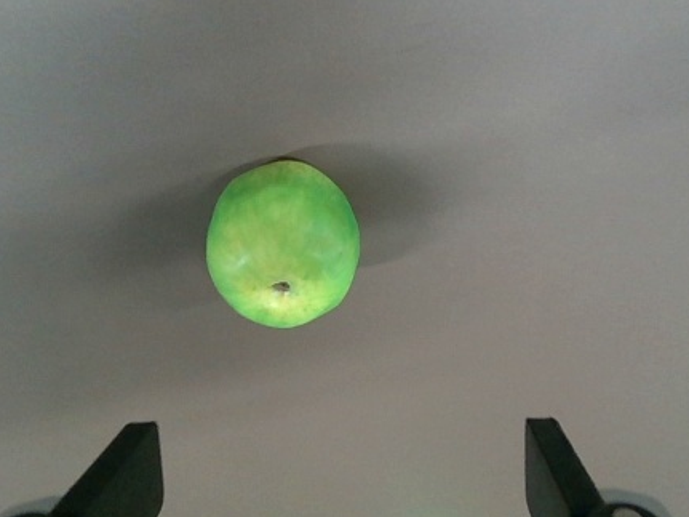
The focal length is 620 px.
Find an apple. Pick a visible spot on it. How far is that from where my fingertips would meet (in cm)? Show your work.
Where the fingertips would meet: pixel (343, 431), depth ~ 16.4 cm
Apple: pixel (282, 239), depth ~ 29.0 cm
Ahead = object depth - fingertip depth = 29.0 - 16.4 = 12.6 cm
Right of the fingertips ~ -3.7 cm
Down from the fingertips ~ -4.4 cm
Total distance = sqrt(ahead**2 + right**2 + down**2) = sqrt(12.6**2 + (-3.7)**2 + (-4.4)**2) = 13.8 cm
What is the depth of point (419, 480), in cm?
46.1
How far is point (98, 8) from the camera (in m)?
0.296
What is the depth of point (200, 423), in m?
0.422
